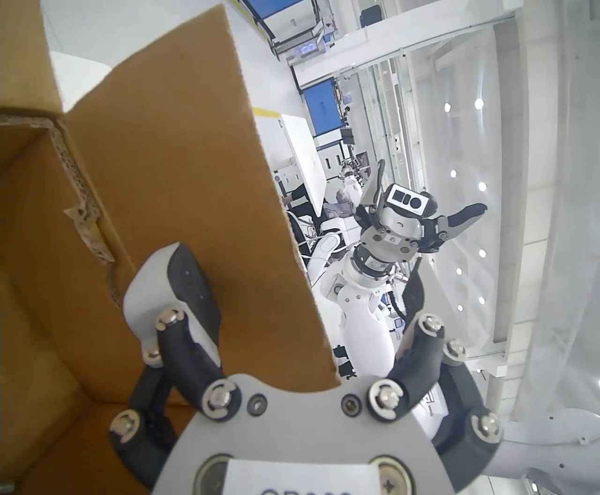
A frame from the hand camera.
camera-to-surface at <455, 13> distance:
16.8 feet
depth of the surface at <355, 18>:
19.1 feet
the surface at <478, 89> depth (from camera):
18.9 feet
